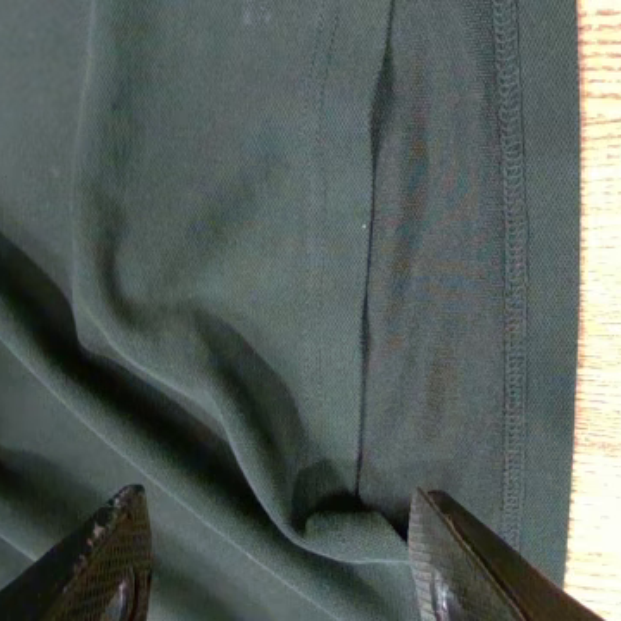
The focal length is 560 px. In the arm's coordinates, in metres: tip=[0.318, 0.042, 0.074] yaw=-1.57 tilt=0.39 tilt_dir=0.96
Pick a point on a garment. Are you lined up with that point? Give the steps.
Garment: pixel (163, 206)
Going straight down, the gripper lands at: (383, 367)
Gap right in the picture ≈ -0.076 m
Gap up in the picture ≈ 0.049 m
Picture right, in the arm's axes = (cos(yaw), sin(yaw)) = (cos(-1.57), sin(-1.57)) = (0.001, -1.000)
Picture up, in the arm's axes = (-sin(yaw), cos(yaw)) = (1.000, 0.001)
Move = gap right × picture right + gap up × picture up = -0.076 × (0.001, -1.000) + 0.049 × (1.000, 0.001) = (0.049, 0.076) m
New position = tip + move = (0.318, 0.042) + (0.049, 0.076) = (0.367, 0.118) m
Length of the move = √(0.049² + 0.076²) = 0.090 m
Lined up (within 0.02 m)? 0.090 ≥ 0.02, so no
